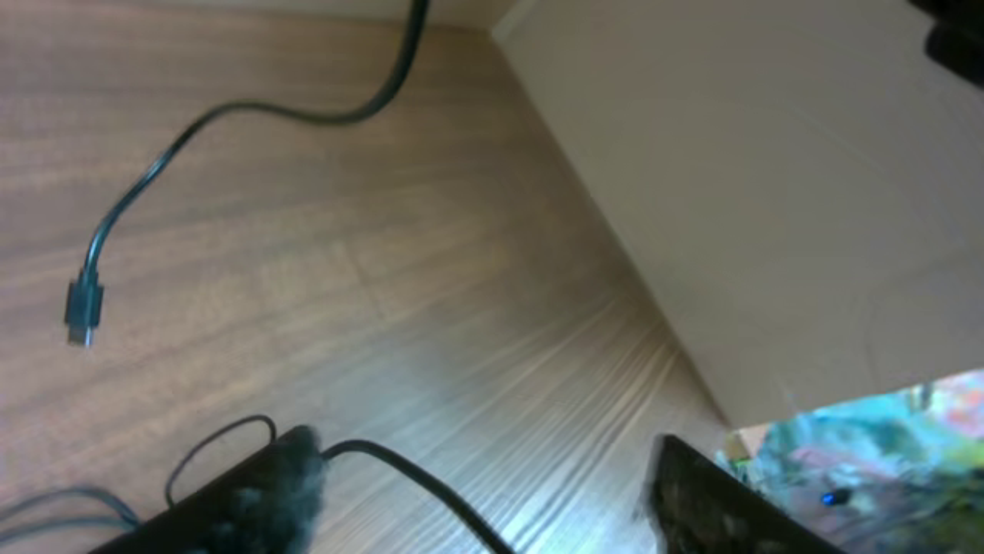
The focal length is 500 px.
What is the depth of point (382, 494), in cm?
42.2
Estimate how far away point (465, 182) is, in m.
0.66
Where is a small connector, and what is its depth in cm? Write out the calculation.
Position in the image: (83, 307)
Edge pixels: (79, 344), (87, 272)
Span in pixels = sqrt((87 - 79)^2 + (344 - 272)^2) = 72 px
Actual span: about 5.3 cm
Depth = focal length * actual span / span in pixels = 500 * 5.3 / 72 = 36.8 cm
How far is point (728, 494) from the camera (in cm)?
6.8
